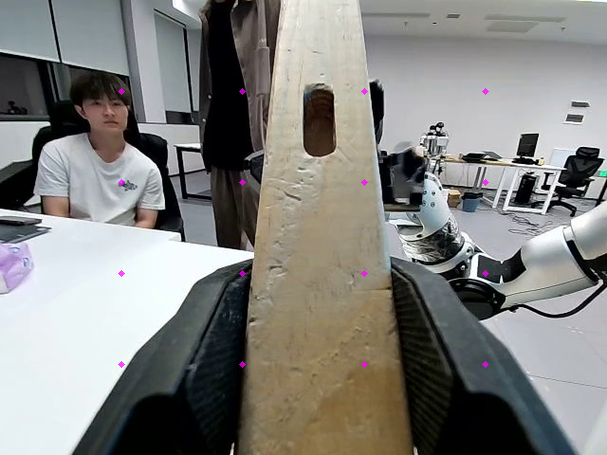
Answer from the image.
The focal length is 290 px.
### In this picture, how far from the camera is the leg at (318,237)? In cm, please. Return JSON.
{"value_cm": 8.0}

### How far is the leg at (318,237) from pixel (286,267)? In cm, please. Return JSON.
{"value_cm": 1.2}

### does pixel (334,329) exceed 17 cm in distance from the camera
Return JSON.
{"value": false}

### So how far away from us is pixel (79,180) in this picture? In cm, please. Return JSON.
{"value_cm": 104.6}

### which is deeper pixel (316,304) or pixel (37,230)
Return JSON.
{"value": "pixel (37,230)"}

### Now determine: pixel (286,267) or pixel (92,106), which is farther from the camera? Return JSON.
{"value": "pixel (92,106)"}

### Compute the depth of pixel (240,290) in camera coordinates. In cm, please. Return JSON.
{"value_cm": 7.4}

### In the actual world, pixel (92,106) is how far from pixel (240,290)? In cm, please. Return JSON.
{"value_cm": 125.0}

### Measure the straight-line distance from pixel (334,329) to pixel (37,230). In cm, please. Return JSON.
{"value_cm": 106.0}

